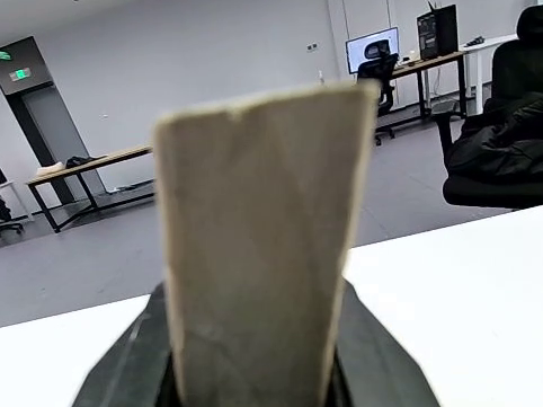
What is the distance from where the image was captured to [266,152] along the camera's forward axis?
0.163 ft

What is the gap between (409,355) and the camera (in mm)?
62

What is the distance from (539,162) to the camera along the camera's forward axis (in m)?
0.993

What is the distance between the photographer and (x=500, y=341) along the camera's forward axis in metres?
0.269

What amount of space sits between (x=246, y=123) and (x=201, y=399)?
46 millimetres

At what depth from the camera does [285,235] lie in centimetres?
5.3

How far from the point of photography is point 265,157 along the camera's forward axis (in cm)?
5.0

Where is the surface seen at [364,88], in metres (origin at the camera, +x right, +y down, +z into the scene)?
(0.013, -0.016, 0.050)

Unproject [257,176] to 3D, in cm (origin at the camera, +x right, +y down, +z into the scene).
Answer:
(-0.2, -0.4, 5.0)

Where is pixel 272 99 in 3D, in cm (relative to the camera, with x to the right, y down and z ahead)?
(0.0, -1.4, 4.9)

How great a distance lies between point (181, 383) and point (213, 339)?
0.010 metres

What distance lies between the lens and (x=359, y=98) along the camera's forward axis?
50mm

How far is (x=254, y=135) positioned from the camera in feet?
0.161

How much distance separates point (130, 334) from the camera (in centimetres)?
6.4
